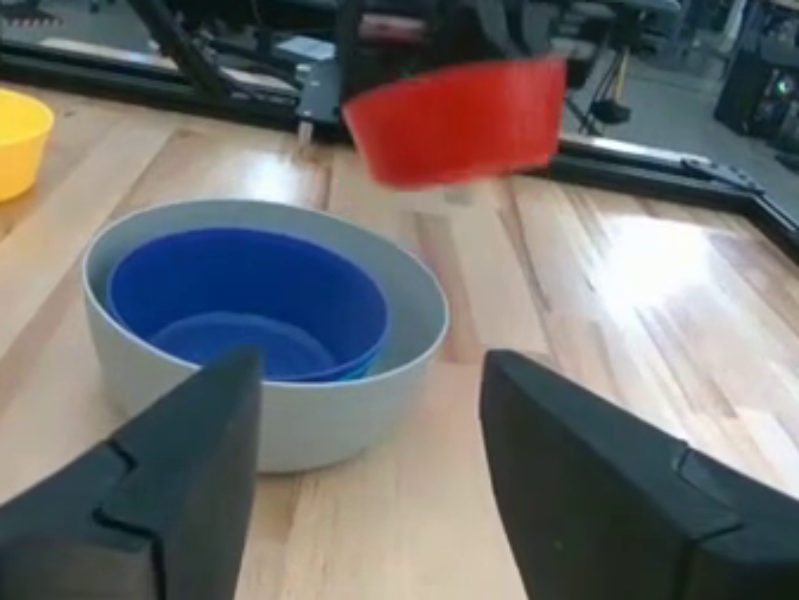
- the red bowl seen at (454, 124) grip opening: 5.3 centimeters
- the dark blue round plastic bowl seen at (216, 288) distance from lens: 38.0 centimeters
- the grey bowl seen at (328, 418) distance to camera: 28.9 centimeters
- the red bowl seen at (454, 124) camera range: 35.3 centimeters
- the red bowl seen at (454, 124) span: 9.8 centimeters
